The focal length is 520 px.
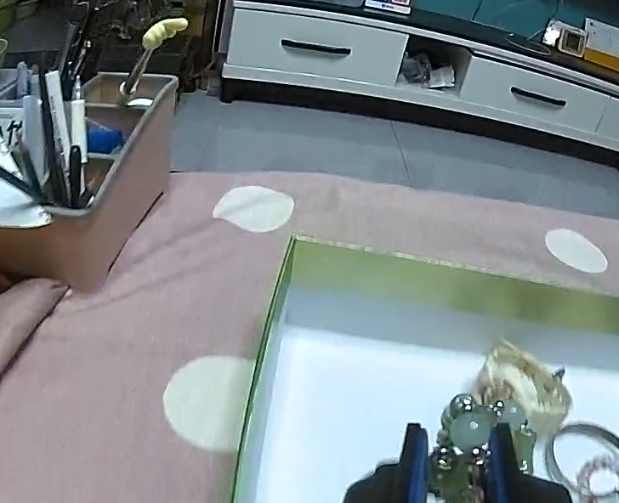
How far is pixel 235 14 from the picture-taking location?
5.273 feet

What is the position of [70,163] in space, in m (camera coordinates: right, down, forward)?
(-0.169, -0.063, 0.335)

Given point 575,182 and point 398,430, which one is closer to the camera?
point 398,430

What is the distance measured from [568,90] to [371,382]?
182.0 cm

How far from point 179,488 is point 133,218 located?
0.755 feet

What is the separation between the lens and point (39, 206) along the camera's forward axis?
317 mm

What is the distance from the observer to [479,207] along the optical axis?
52.2 centimetres

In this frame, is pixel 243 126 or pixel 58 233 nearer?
pixel 58 233

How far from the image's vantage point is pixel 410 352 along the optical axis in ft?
1.12

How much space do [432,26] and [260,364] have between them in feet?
5.57

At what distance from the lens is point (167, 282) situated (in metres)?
0.38

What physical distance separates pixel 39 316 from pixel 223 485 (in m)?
0.17

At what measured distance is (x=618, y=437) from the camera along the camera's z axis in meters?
0.29

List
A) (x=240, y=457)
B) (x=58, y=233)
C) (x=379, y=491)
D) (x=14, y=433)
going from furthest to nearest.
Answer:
(x=58, y=233)
(x=14, y=433)
(x=240, y=457)
(x=379, y=491)

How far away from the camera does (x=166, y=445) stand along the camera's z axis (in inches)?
10.54

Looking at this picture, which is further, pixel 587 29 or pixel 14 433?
pixel 587 29

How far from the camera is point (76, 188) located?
343 mm

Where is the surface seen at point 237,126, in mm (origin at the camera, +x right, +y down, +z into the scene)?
(-248, -407, 1677)

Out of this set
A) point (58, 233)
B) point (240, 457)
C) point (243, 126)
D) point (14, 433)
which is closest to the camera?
point (240, 457)

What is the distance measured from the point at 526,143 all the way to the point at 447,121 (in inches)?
13.69

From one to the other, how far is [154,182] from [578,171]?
1.86 metres

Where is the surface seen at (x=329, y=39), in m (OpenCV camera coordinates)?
(0.034, -0.708, 1.660)

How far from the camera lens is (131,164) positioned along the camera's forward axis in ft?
1.24
